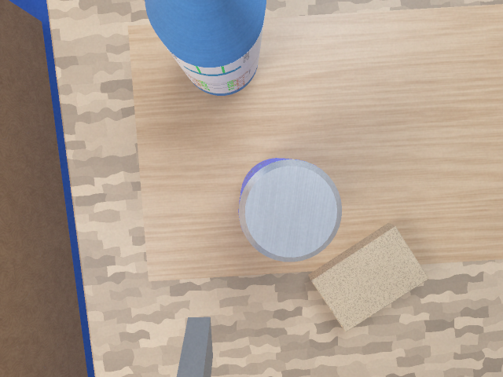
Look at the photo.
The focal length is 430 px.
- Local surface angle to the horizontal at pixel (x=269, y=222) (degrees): 0
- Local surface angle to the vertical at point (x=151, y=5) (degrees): 26
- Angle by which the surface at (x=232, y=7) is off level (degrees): 64
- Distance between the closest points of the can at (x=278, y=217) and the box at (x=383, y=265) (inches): 2
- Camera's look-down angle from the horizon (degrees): 85
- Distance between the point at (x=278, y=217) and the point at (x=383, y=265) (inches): 6
